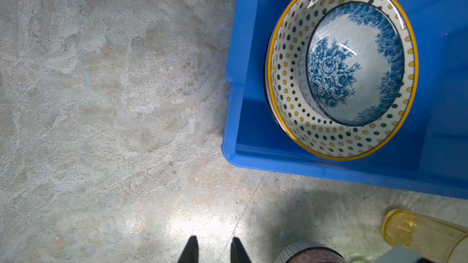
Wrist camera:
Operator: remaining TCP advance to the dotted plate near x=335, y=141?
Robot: 160 mm.
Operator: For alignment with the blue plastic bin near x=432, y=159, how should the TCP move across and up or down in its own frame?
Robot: Right 351 mm, down 75 mm.
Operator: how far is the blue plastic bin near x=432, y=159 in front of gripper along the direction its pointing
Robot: 187 mm.
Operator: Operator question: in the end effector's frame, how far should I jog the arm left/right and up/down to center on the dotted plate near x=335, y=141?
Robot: Right 166 mm, down 30 mm.
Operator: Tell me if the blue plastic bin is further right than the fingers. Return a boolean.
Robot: True
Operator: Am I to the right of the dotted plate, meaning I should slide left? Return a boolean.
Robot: False
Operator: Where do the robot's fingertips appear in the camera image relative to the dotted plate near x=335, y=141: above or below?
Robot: Below.
